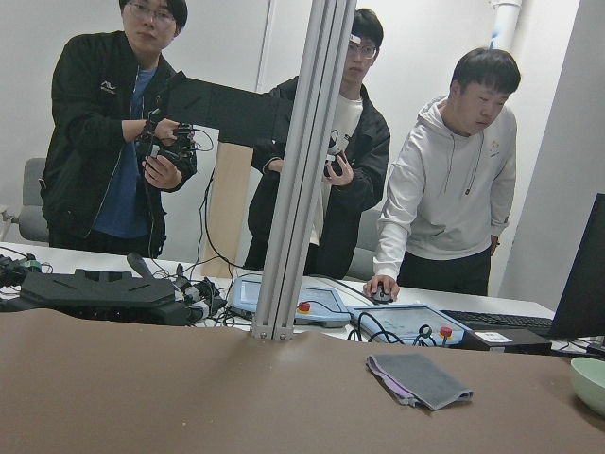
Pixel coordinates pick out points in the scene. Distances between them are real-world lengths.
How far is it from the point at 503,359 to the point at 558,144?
5.769 ft

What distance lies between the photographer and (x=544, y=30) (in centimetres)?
220.6

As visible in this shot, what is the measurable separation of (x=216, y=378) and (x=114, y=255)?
0.860 meters

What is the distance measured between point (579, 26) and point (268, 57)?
4.973 ft

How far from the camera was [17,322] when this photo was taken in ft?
2.055

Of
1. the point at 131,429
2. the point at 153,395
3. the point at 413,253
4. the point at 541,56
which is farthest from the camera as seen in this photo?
the point at 541,56

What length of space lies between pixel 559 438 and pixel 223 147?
0.990m

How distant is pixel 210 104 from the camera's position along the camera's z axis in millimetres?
1177

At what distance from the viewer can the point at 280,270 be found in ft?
2.340

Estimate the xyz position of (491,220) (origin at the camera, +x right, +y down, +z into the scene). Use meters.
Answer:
(0.774, -0.036, 1.810)

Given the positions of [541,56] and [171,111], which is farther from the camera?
[541,56]

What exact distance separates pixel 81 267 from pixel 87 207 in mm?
361

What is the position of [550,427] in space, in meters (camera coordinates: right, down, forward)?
(0.354, 0.283, 0.625)

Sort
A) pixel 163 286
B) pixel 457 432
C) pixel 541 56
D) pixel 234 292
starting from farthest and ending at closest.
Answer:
pixel 541 56
pixel 234 292
pixel 163 286
pixel 457 432

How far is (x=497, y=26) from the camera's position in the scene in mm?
2323

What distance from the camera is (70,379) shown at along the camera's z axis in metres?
0.525

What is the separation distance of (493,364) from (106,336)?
0.667 metres

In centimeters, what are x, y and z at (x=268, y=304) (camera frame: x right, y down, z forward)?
(-5.6, 12.2, 72.2)

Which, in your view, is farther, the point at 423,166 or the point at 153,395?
the point at 423,166

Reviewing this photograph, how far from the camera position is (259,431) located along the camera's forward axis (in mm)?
497

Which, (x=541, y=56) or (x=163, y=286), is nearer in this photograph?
(x=163, y=286)

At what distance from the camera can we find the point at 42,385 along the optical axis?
504 millimetres

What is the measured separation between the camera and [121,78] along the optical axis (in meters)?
1.427
